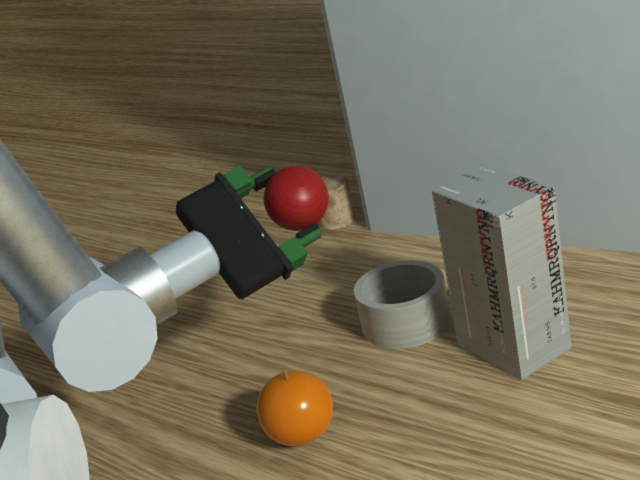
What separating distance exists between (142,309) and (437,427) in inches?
10.93

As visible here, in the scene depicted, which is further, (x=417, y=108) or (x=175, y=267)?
(x=417, y=108)

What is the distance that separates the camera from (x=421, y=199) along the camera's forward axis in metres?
1.156

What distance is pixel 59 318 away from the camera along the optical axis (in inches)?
30.64

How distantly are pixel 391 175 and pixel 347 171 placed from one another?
241 mm

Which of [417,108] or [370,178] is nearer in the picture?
[417,108]

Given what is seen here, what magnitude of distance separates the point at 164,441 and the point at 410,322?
0.864 ft

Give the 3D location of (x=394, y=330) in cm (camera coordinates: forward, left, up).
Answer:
(97.2, -7.4, -9.0)

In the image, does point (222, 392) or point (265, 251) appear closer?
point (265, 251)

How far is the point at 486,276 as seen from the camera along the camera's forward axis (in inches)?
34.38

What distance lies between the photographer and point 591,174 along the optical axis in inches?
40.55

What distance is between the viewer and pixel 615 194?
102.8cm

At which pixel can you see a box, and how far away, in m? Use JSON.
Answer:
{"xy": [504, 268], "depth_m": 0.845}

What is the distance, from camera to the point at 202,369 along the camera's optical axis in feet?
3.357

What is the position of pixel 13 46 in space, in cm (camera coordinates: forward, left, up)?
(254.1, 79.4, 50.1)

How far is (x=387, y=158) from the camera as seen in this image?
1150 millimetres

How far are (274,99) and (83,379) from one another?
3.320ft

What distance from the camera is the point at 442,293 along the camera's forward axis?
3.220 ft
